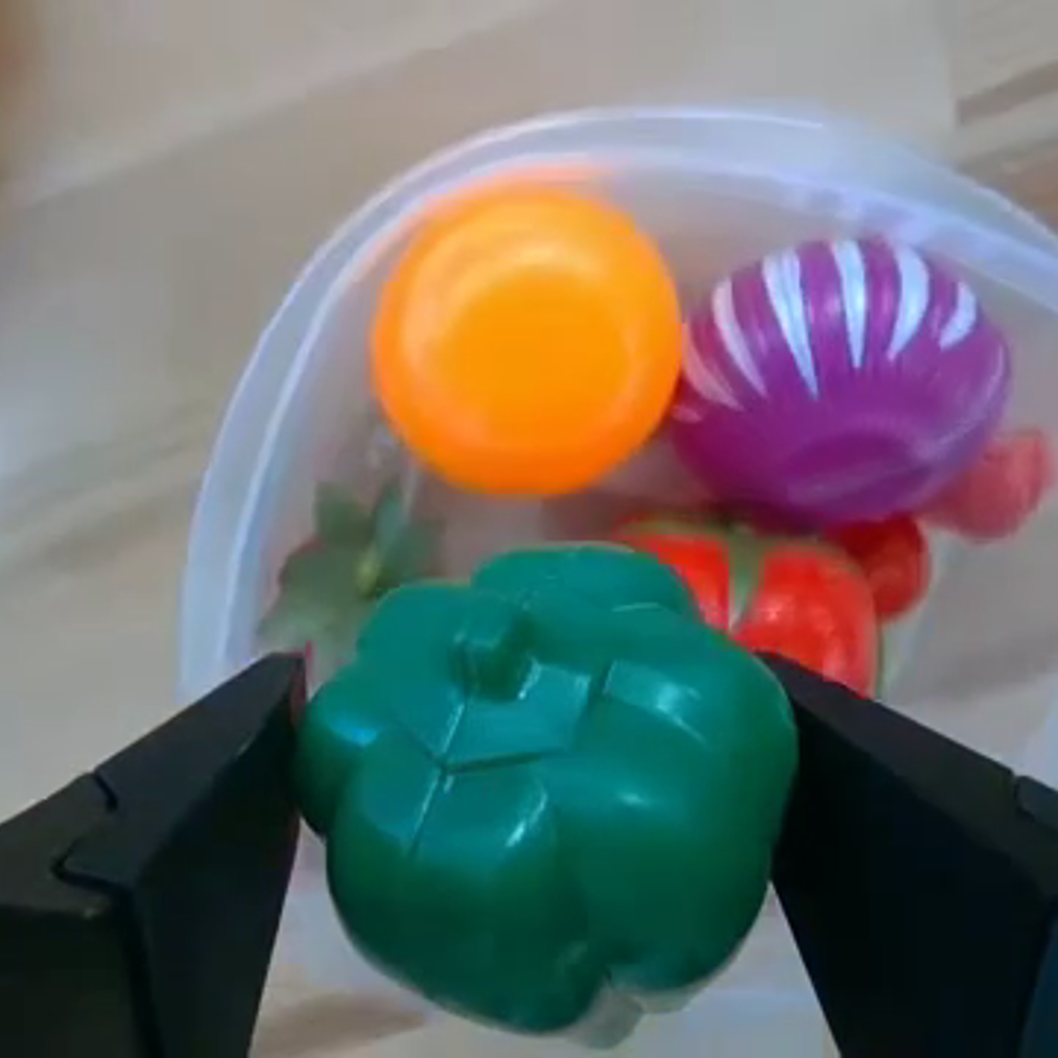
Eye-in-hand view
What distance is the green toy pepper from the camera at?
Roughly 7.9 centimetres.
What width must the gripper clear to close on the orange ball?
Roughly 5.2 centimetres.
depth of the orange ball
Roughly 15.2 centimetres.
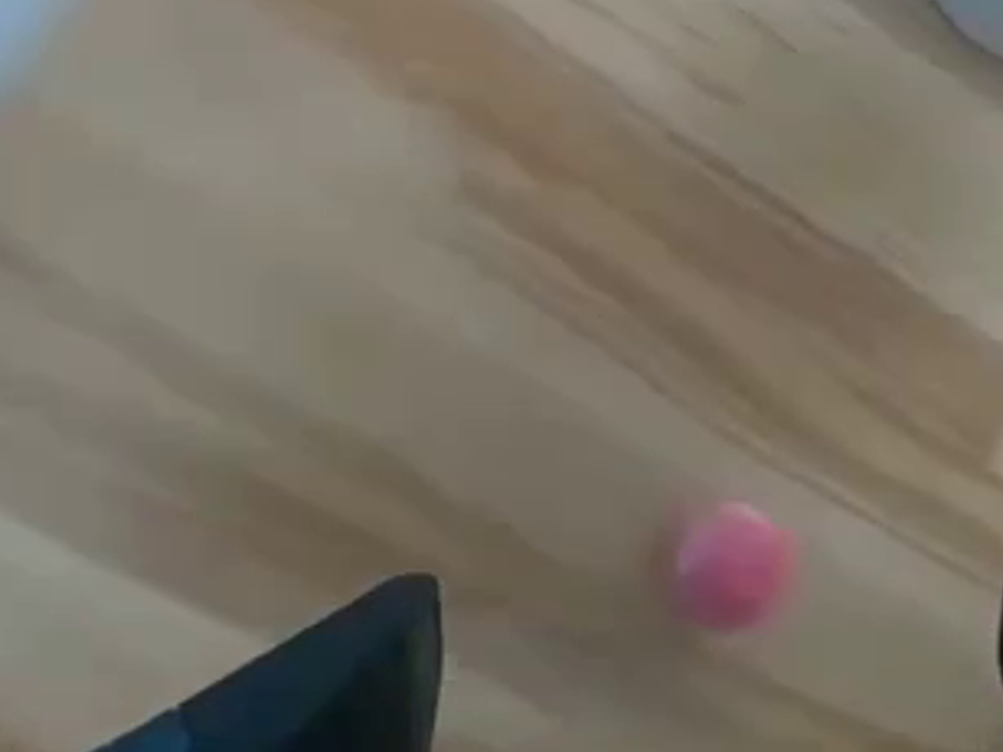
What distance is the small pink toy fruit from the camera at?
Roughly 28.5 centimetres.
What width must the gripper clear to close on the small pink toy fruit?
Roughly 3.5 centimetres.
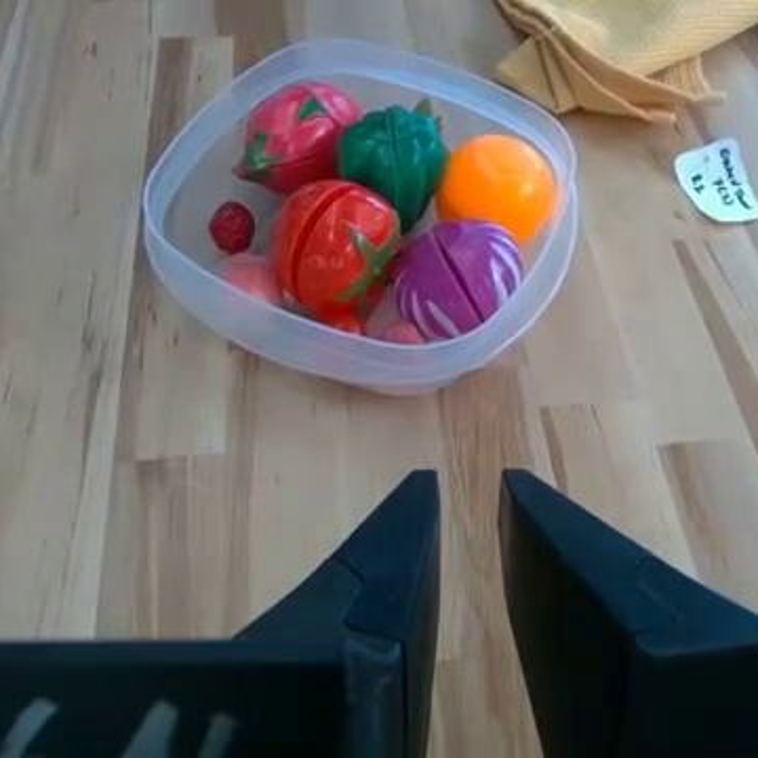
What distance is the produce from the camera at?
Roughly 27.1 centimetres.
What width must the gripper clear to close on the produce?
Roughly 4.7 centimetres.
